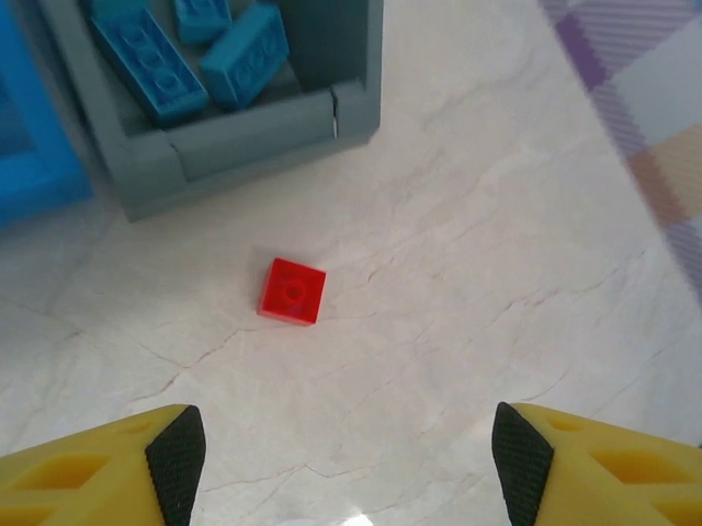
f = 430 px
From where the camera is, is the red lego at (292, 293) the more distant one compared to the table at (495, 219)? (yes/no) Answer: No
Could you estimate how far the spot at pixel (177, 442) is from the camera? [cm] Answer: 8.0
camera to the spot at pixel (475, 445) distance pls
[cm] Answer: 28.7
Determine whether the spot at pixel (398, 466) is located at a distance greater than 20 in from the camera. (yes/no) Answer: No
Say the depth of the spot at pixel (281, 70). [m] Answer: 0.297
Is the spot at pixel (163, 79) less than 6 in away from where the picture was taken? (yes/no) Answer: No
